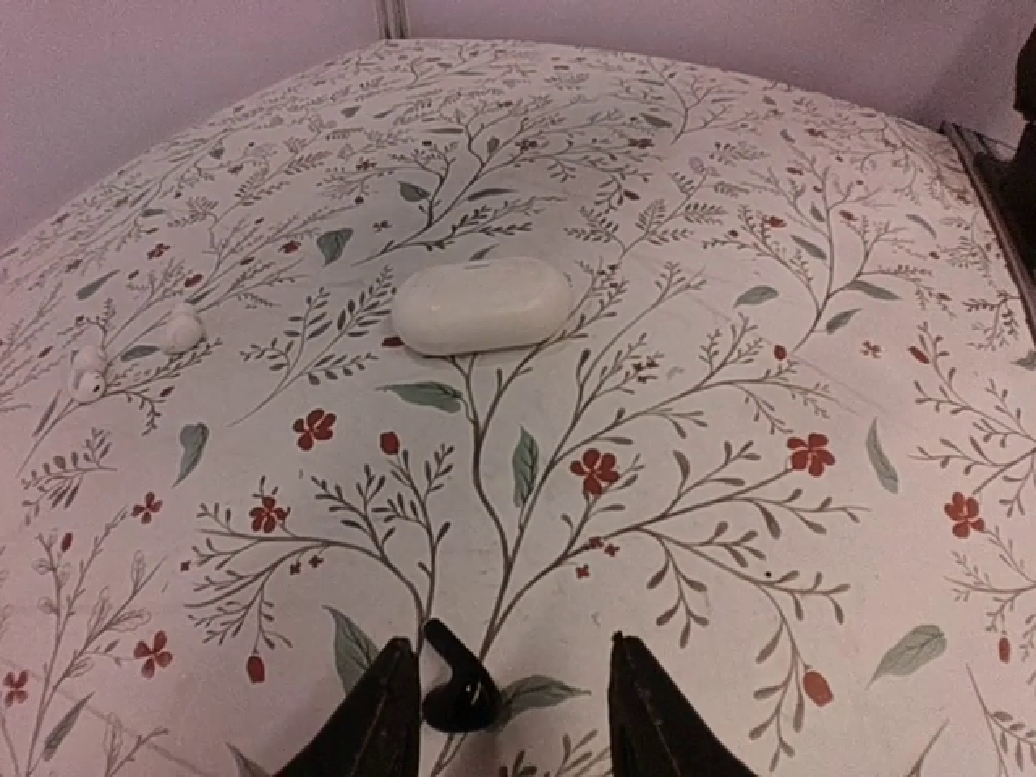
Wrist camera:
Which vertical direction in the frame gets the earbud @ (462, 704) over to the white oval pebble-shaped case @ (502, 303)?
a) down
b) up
b) up
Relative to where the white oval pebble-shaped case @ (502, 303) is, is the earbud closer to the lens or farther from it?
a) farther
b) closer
b) closer
